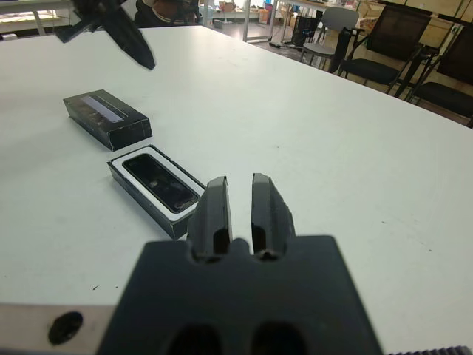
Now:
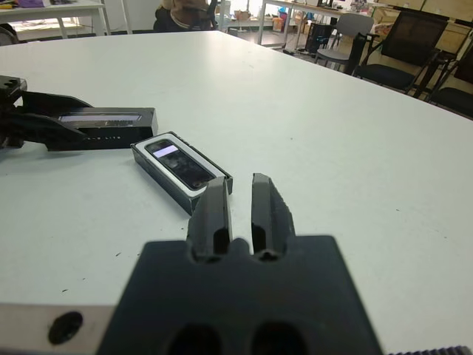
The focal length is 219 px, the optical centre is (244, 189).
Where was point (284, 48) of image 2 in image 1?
[271, 41]
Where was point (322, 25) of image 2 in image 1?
[308, 18]
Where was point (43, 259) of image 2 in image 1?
[16, 296]
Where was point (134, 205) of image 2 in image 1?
[111, 229]
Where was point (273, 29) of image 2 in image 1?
[258, 21]
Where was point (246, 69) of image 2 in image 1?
[231, 69]
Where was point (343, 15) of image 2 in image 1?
[328, 9]
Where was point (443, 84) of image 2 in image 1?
[426, 79]
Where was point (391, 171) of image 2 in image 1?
[377, 180]
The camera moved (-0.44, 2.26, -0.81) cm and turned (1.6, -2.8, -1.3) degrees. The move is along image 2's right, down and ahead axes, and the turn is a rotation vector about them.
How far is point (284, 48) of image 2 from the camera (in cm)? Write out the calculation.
In image 1: (271, 41)
Lens distortion: small
With the camera's turn undone = (271, 41) rotated by (-1.6, 2.8, 1.3) degrees = (285, 49)
Disparity in x = 285 - 284 = 1 px, too small to triangulate
Depth by eye ≈ 338.8 cm
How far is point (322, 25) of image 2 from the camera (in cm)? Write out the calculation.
In image 1: (308, 18)
Lens distortion: small
With the camera's turn undone = (308, 18) rotated by (-1.6, 2.8, 1.3) degrees = (322, 27)
Disparity in y = 27 - 25 = 2 px, too small to triangulate
Depth by eye ≈ 293.7 cm
